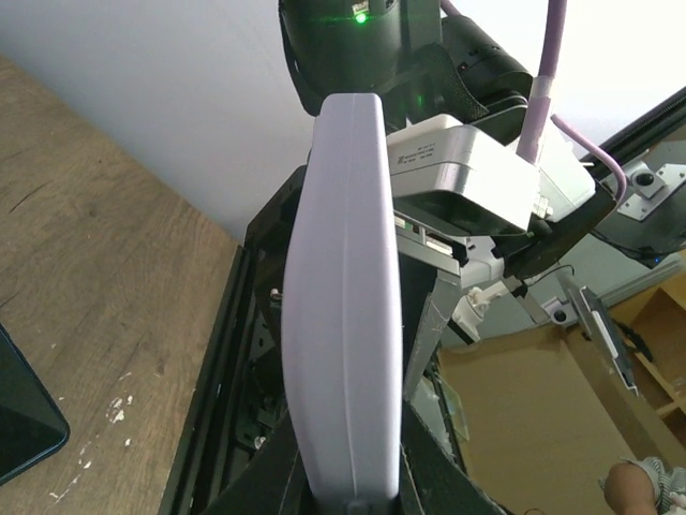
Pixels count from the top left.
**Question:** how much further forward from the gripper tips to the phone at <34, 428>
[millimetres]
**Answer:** ~160 mm.

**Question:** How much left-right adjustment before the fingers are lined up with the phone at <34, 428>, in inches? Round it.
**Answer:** 9 in left.

